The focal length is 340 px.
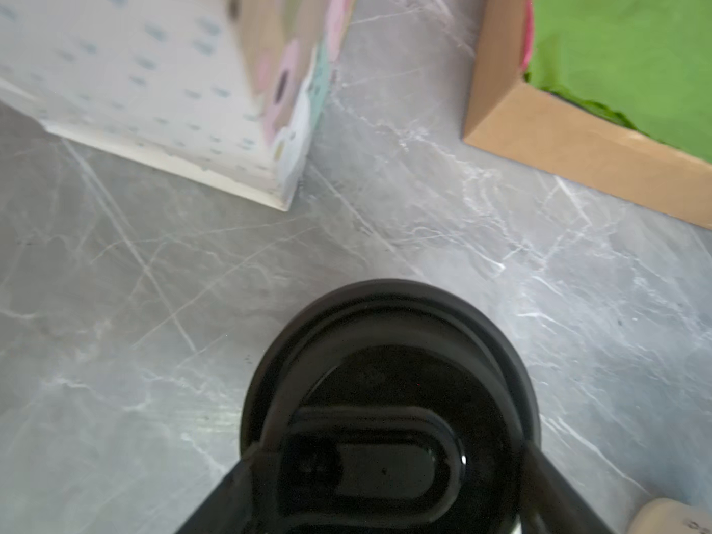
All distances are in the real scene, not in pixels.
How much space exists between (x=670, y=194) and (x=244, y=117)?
0.24 metres

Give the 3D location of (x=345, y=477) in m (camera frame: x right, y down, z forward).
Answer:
(-0.002, 0.048, 0.085)

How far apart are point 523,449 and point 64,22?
131 mm

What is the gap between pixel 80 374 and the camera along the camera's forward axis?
0.17 metres

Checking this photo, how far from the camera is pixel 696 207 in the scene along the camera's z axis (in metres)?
0.19

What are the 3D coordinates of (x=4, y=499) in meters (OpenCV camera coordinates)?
(-0.144, 0.090, 0.160)

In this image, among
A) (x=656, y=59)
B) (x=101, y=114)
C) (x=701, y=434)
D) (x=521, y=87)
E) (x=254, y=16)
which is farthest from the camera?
(x=701, y=434)

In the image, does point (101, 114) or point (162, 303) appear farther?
point (162, 303)

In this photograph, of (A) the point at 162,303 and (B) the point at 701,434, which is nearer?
(A) the point at 162,303

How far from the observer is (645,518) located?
0.19 meters

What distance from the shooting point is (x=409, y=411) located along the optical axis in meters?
0.08

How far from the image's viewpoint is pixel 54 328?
0.547ft

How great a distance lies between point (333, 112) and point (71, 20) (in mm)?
131

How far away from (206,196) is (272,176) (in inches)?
2.63

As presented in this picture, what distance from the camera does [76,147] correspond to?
17.4 cm

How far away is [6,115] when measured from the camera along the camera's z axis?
0.563 feet

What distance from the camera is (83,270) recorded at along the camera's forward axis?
0.17 meters

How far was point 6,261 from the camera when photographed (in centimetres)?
16.7

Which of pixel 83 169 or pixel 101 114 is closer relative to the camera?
pixel 101 114

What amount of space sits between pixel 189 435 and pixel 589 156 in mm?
242

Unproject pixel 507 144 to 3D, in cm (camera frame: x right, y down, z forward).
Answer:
(8.6, -6.5, 18.5)

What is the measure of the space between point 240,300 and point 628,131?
7.90 inches

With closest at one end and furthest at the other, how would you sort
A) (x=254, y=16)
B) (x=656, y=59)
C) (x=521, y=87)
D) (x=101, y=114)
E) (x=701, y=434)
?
1. (x=254, y=16)
2. (x=101, y=114)
3. (x=521, y=87)
4. (x=656, y=59)
5. (x=701, y=434)
